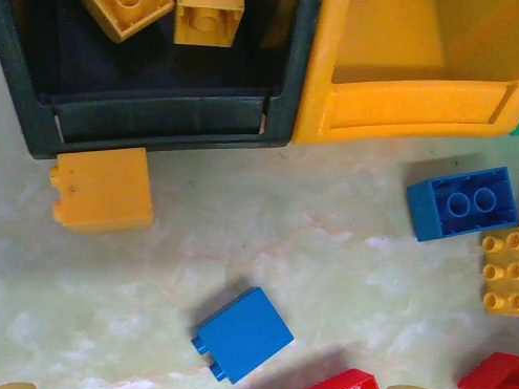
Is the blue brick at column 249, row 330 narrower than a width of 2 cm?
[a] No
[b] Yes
[a] No
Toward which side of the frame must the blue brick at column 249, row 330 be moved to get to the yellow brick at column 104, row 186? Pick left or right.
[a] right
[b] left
[b] left
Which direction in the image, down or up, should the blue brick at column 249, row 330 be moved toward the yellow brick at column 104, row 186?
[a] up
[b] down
[a] up
